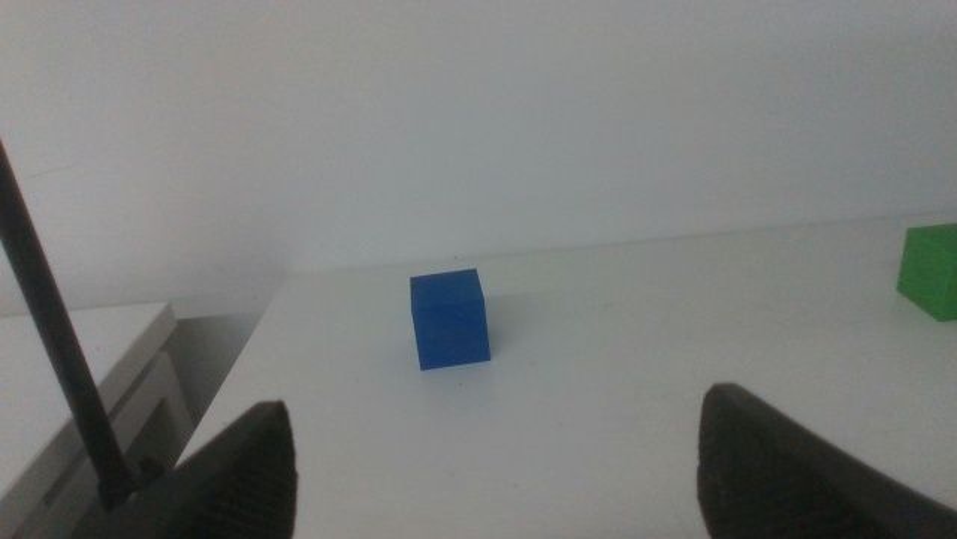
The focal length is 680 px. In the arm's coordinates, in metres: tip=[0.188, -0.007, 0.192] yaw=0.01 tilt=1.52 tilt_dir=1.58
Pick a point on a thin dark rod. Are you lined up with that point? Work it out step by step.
Thin dark rod: at (62, 330)
Going straight down, the gripper lands: below the picture
Gap right in the picture ≈ -0.276 m
Gap up in the picture ≈ 0.281 m
Picture right, in the arm's axes = (cos(yaw), sin(yaw)) = (cos(0.01), sin(0.01)) = (1.000, 0.010)
Picture up, in the arm's axes = (-sin(yaw), cos(yaw)) = (-0.010, 1.000)
Move = gap right · picture right + gap up · picture up = -0.276 · (1.000, 0.010) + 0.281 · (-0.010, 1.000) = (-0.279, 0.278) m
Goal = tip + move = (0.188, -0.007) + (-0.279, 0.278) = (-0.091, 0.271) m
Distance to move = √((-0.279)² + 0.278²) = 0.394 m
Lined up (within 0.02 m)? 0.394 ≥ 0.02, so no
